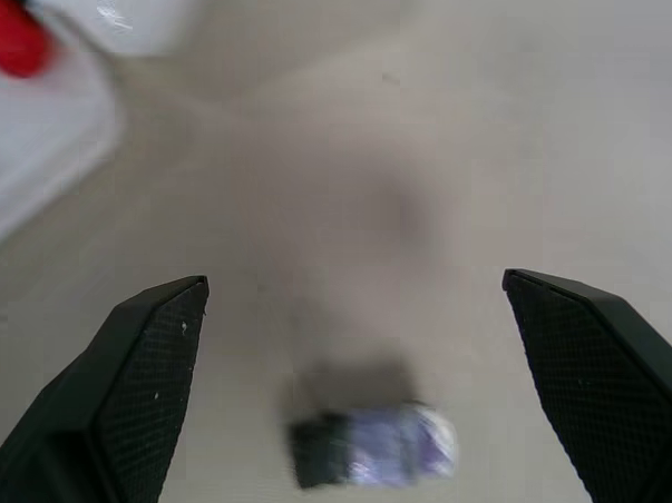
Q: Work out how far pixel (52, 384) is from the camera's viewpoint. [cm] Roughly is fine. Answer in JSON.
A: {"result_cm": 6}
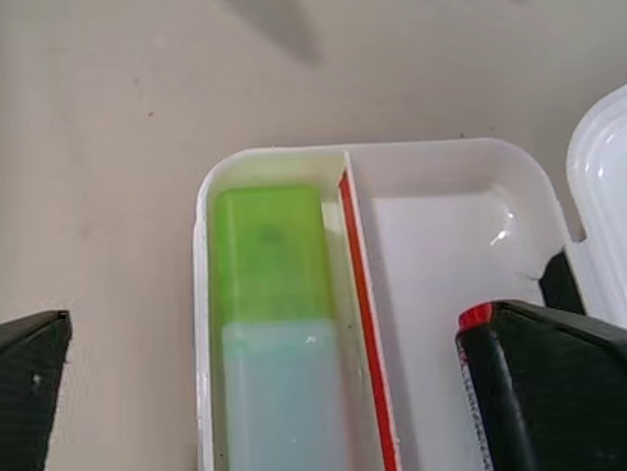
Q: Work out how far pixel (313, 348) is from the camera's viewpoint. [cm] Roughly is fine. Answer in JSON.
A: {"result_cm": 15}
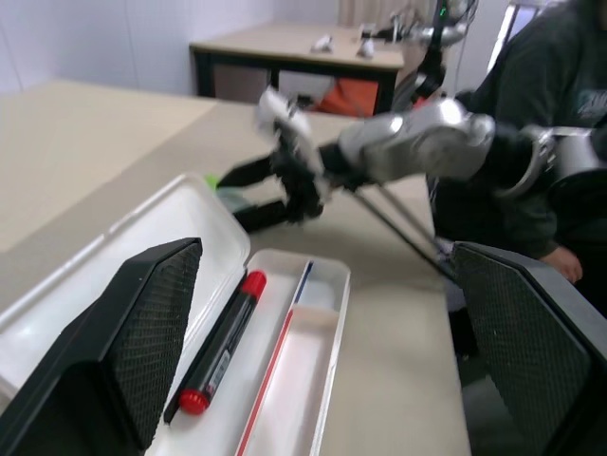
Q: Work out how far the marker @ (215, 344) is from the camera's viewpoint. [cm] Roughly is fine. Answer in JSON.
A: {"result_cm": 25}
